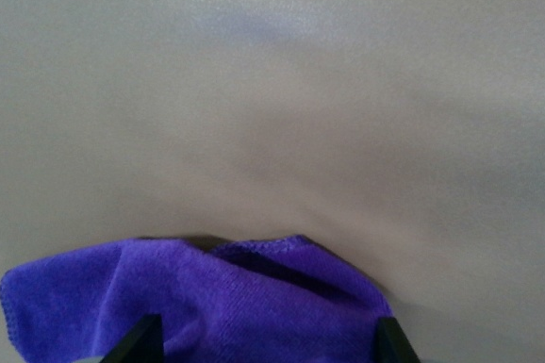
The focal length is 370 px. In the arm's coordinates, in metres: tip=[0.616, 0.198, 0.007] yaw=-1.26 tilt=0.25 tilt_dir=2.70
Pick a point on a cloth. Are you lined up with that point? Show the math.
Cloth: at (230, 294)
Spot straight below the gripper: (273, 323)
Error right in the picture ≈ -0.011 m
Error up in the picture ≈ 0.027 m
Picture right, in the arm's axes = (cos(yaw), sin(yaw)) = (cos(-1.26), sin(-1.26)) = (0.306, -0.952)
Picture up, in the arm's axes = (-sin(yaw), cos(yaw)) = (0.952, 0.306)
Move = error right × picture right + error up × picture up = -0.011 × (0.306, -0.952) + 0.027 × (0.952, 0.306) = (0.022, 0.019) m
New position = tip + move = (0.616, 0.198) + (0.022, 0.019) = (0.638, 0.217) m
Distance to move = √(0.022² + 0.019²) = 0.029 m
Lined up (within 0.02 m)? 0.029 ≥ 0.02, so no
